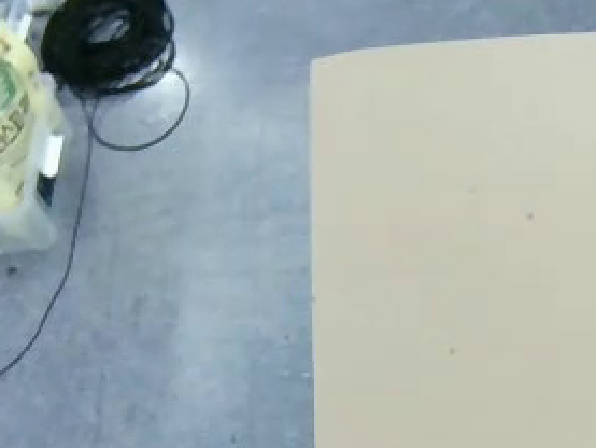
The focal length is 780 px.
Question: Looking at this photo, is the point at [237, 246] or the point at [455, 354] farther from where the picture was taken?
Answer: The point at [237, 246].

Question: In this picture, how far from the camera is the point at [11, 438]?
Answer: 144.9 cm.

Question: Quick one: how much further out is the point at [549, 63] than the point at [459, 401]?
Answer: 10.2 cm.

Question: How far away does the point at [41, 166] sit from the point where this was shot?
Answer: 165.4 cm.

Question: How far is the point at [472, 341] away from the point at [459, 401]?
Answer: 3.5 cm.

